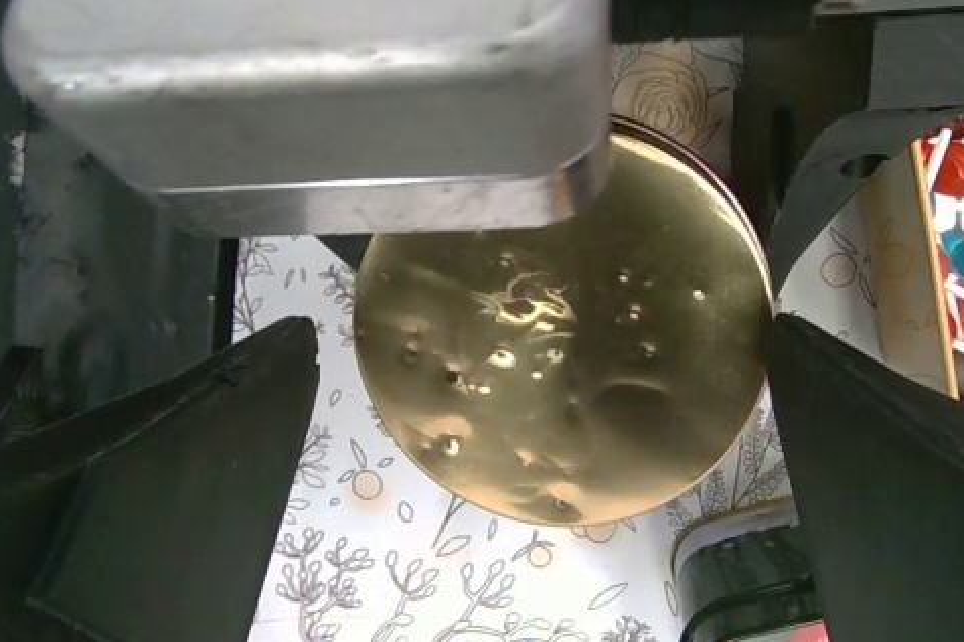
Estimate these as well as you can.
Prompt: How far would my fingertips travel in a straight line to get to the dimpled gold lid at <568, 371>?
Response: Roughly 1cm.

